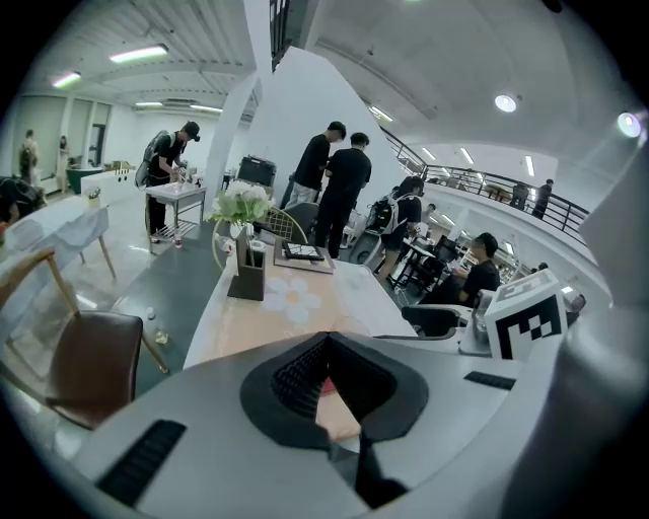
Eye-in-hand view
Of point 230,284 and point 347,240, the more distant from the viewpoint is point 347,240.
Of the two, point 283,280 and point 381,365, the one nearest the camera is point 381,365.
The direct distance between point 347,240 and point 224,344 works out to 310.2 cm.
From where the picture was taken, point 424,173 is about 459.1 cm away.
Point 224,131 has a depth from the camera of 150.1 cm.
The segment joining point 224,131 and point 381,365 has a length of 270.2 cm.
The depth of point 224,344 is 23.3 cm.
